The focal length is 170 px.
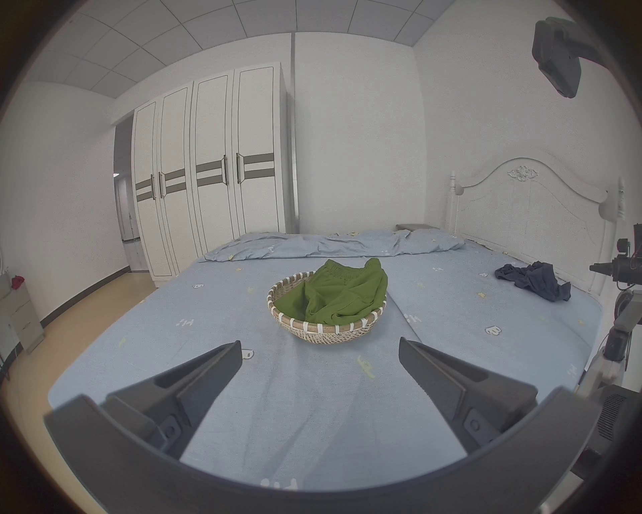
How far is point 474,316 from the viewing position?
0.367 metres

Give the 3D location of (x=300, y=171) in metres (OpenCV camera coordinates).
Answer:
(-0.207, -0.896, 1.698)

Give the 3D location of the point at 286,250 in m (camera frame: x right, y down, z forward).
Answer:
(-0.179, -0.036, 0.900)

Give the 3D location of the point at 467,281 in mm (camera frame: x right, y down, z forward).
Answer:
(581, 94, 558)

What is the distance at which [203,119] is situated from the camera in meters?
1.019

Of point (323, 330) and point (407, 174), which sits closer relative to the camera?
point (323, 330)

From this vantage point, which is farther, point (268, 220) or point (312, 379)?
point (268, 220)

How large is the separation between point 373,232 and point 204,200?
1363mm

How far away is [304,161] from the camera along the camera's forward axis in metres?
1.663

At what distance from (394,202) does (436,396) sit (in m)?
2.086

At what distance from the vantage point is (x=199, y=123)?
1028 millimetres

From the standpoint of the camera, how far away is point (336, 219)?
1880mm

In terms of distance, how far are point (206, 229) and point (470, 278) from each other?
71.09 inches

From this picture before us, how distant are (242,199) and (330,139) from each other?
3.659 feet

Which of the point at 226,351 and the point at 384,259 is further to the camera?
the point at 384,259

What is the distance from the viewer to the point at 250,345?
1.102 ft

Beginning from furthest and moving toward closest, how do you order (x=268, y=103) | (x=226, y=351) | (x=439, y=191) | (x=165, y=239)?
(x=439, y=191), (x=165, y=239), (x=268, y=103), (x=226, y=351)

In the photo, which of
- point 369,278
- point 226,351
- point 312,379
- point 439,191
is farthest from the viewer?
point 439,191

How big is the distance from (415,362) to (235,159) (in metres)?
1.544

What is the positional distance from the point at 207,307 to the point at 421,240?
1.109m

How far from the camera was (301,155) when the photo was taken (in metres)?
1.640

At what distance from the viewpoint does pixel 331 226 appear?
190.0 cm

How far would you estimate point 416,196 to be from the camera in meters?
1.846
